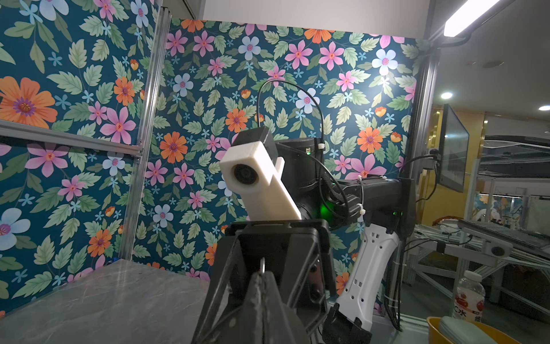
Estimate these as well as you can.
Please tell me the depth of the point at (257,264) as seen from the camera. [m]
0.177 m

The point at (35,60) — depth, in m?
0.439 m

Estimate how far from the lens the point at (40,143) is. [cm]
47.6 cm

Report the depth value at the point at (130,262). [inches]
28.4 in

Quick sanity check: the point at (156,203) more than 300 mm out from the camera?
yes

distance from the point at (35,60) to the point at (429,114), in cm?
111.6 cm

